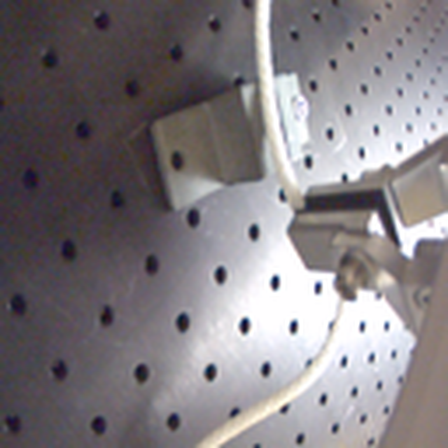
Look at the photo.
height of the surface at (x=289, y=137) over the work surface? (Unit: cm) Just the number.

2.8

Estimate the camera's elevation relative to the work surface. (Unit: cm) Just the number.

13.6

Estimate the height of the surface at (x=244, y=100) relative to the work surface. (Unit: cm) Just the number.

2.8

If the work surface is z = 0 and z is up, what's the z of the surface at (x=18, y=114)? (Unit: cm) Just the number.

0.0

